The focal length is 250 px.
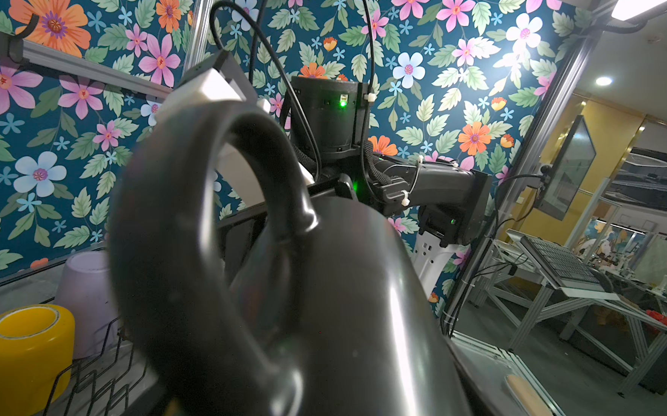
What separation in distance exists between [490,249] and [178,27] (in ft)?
3.442

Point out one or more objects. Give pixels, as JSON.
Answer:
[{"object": "black mug", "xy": [350, 311]}]

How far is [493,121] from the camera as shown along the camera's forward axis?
0.727m

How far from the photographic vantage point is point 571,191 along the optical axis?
0.717 metres

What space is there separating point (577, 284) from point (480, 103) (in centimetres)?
51.7

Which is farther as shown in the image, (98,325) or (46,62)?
(46,62)

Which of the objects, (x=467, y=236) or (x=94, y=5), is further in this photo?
(x=94, y=5)

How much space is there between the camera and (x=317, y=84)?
7.99 inches

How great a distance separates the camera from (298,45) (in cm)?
73.3

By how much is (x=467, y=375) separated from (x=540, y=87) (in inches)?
34.98

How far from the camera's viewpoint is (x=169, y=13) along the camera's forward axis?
626 mm

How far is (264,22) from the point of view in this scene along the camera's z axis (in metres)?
0.727

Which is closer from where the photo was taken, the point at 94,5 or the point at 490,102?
the point at 94,5

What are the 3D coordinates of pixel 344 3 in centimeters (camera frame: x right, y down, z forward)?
(3.0, -53.2, 70.0)

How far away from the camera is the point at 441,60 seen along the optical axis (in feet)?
2.320

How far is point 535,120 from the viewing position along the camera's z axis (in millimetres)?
711

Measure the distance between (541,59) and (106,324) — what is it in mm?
1094

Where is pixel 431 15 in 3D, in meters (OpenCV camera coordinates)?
(0.264, -0.487, 0.687)
